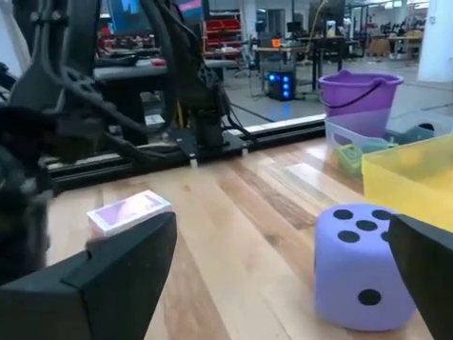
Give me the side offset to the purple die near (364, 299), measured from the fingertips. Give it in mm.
Roughly 72mm to the right.
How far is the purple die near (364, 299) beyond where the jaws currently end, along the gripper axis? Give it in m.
I'd say 0.090m.
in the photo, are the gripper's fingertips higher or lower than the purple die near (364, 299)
The gripper's fingertips are higher in the photo.
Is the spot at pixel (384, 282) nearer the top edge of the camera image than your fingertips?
No.
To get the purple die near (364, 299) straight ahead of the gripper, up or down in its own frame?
It's down.
